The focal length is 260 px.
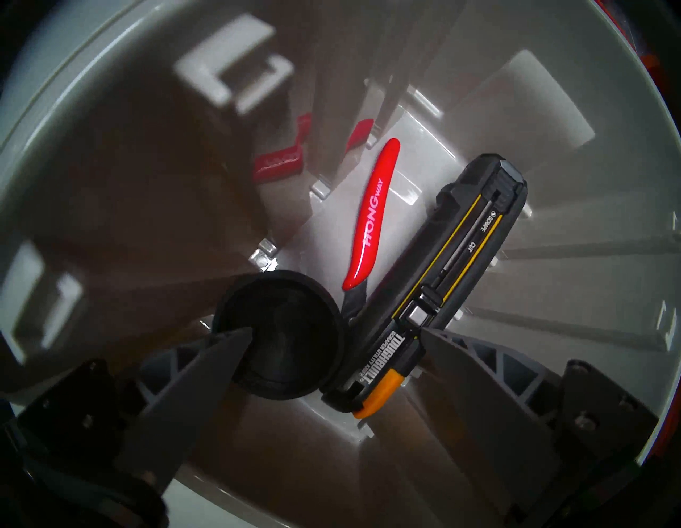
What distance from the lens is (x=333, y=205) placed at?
0.15 m

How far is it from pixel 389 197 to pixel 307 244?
60mm

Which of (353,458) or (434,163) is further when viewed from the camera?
(434,163)

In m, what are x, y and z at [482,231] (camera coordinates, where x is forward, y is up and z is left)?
(0.135, 0.016, -0.080)

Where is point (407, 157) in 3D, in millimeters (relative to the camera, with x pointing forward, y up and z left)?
(165, 68, -47)

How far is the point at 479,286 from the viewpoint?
0.561 ft

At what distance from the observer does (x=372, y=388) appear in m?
0.13

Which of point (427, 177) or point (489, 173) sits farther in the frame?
point (427, 177)

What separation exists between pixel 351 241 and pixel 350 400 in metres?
0.09

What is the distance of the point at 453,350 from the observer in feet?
0.29

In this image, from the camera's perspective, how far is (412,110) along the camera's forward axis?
0.17 m

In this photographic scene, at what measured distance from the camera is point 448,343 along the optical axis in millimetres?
93

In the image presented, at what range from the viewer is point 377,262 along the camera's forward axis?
0.16 m

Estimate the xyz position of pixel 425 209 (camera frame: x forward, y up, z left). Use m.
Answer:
(0.165, 0.034, -0.058)

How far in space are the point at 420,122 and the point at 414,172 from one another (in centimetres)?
3.7

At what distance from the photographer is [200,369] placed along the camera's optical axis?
77 mm

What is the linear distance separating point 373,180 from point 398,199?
2.1cm

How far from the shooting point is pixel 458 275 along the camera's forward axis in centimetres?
13.2

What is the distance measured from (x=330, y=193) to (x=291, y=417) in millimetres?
134
